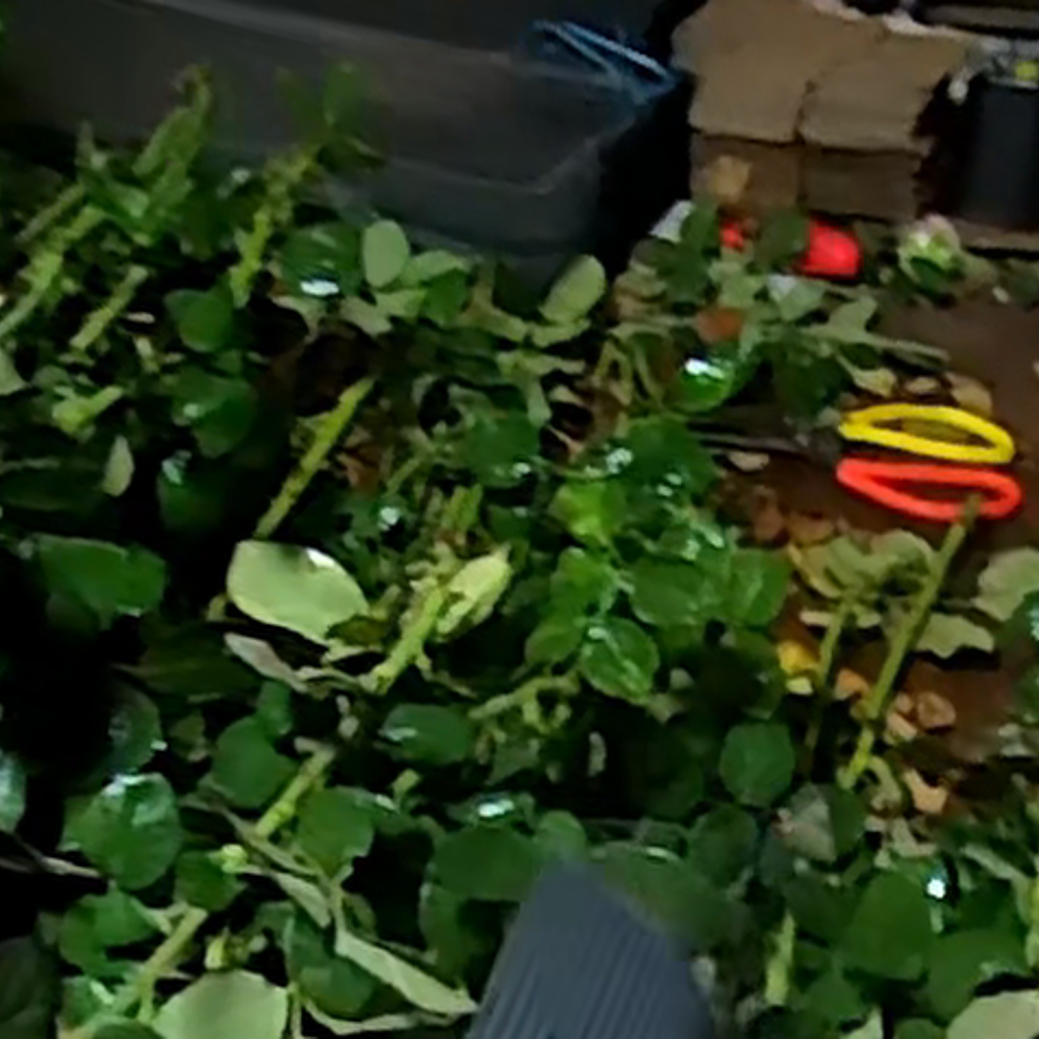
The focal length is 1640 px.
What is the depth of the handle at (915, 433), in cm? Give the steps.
Endpoints: (841, 419), (1016, 448)
Physical size: about 10.6 cm
Size in the image = sqrt((1016 - 841)^2 + (448 - 419)^2) = 177 px
Distance = focal length * physical size / size in the image = 1640 * 10.6 / 177 = 98.2 cm
